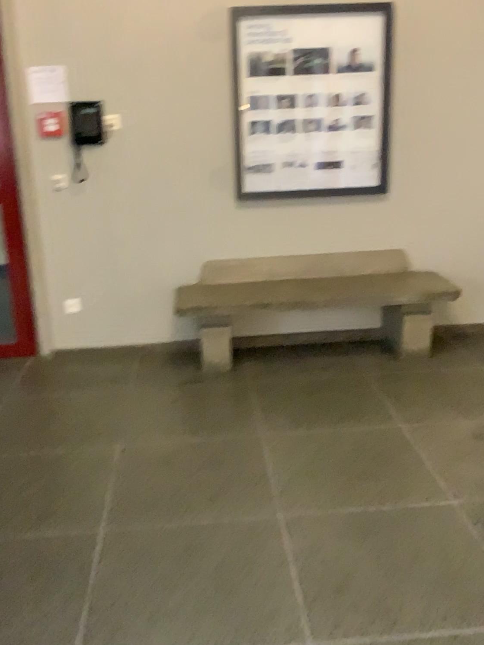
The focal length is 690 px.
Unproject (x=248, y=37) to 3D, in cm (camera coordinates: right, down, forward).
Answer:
(4, -169, 404)

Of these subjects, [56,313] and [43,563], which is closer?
[43,563]

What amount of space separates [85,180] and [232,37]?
1235 millimetres

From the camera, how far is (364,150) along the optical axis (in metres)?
4.31

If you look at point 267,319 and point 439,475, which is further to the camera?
point 267,319

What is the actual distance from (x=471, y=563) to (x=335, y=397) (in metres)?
1.50

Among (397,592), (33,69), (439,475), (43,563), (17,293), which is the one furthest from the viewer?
(17,293)

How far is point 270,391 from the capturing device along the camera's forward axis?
3.96 metres

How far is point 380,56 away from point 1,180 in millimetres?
2446

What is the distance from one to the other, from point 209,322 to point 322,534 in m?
1.81

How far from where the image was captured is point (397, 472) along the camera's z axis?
9.90 ft

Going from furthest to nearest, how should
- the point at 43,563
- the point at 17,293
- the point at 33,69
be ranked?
the point at 17,293
the point at 33,69
the point at 43,563

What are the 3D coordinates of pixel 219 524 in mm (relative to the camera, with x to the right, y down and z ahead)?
(-89, 773, 2700)

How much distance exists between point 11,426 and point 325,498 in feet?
5.64

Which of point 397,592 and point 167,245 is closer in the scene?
point 397,592

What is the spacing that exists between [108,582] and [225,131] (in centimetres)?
277

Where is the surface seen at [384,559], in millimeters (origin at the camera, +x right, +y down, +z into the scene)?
(496, 825, 2456)

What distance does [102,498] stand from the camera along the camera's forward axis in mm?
2908

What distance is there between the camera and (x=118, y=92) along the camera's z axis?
4098mm

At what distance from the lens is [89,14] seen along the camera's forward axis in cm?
395

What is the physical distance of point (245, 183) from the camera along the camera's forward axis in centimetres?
430

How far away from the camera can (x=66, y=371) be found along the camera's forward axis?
14.2 feet

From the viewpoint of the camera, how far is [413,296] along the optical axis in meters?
4.18
